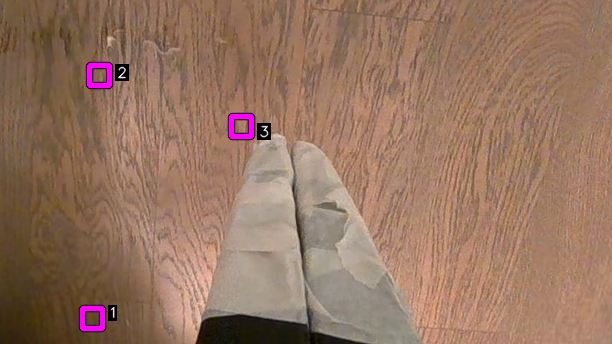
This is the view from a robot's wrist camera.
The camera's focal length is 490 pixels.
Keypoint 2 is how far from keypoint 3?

5.6 inches

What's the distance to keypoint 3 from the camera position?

18.8 inches

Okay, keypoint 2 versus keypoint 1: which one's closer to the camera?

keypoint 2

